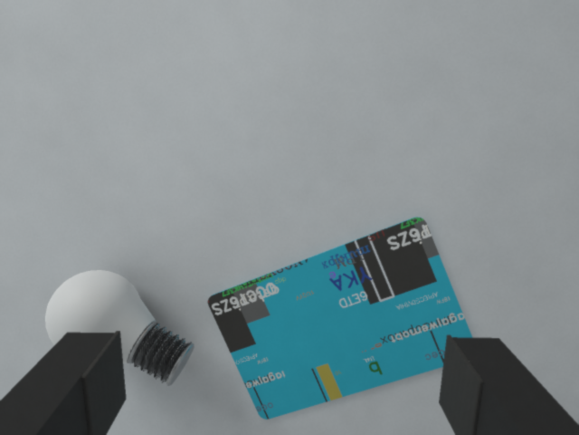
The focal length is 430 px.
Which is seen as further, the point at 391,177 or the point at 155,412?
the point at 155,412

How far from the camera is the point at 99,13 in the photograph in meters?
0.15

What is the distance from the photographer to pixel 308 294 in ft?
0.52

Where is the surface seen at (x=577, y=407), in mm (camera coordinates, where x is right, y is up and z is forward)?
(99, -65, 148)

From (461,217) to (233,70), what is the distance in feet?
0.30

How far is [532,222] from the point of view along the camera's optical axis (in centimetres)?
14.1

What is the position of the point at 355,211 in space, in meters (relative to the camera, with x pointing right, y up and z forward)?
(0.023, 0.002, 0.150)

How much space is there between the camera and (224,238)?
0.526 feet

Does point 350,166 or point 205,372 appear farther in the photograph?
point 205,372

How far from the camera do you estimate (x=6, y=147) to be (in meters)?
0.17

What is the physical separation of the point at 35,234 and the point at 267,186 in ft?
0.32

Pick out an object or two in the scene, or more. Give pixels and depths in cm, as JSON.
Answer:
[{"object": "bulb", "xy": [114, 312], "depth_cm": 14.6}, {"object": "card", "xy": [341, 320], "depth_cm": 15.7}]

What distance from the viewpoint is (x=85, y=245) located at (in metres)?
0.17

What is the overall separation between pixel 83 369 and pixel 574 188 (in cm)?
15.1

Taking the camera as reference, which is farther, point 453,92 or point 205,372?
point 205,372

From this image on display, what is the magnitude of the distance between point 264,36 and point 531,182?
10.0 cm

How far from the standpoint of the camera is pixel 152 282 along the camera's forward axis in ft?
0.55

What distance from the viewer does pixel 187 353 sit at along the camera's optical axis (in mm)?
152
